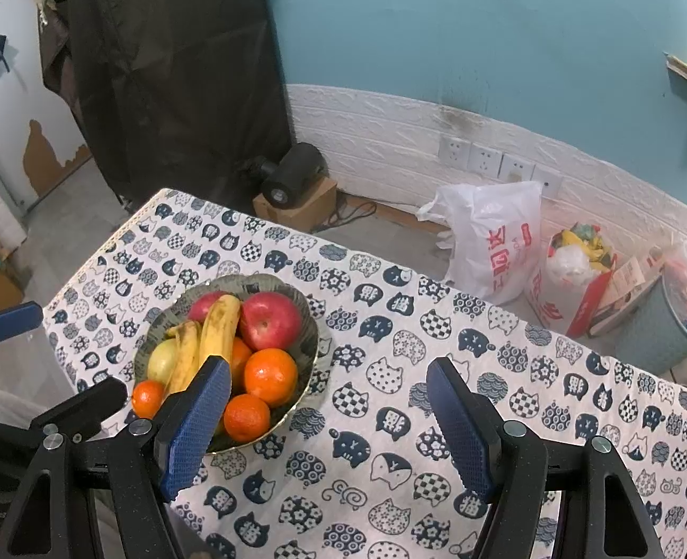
The depth offset of pixel [53, 204] relative to pixel [247, 287] is 1107 mm.
The distance between the lens and pixel [441, 165] is 831 mm.
Of the two, pixel [154, 203] and pixel [345, 540], the farther is pixel [154, 203].
From the lens, pixel [433, 384] is about 108 mm away.
Pixel [202, 223] has a depth from the camera of 554 mm.
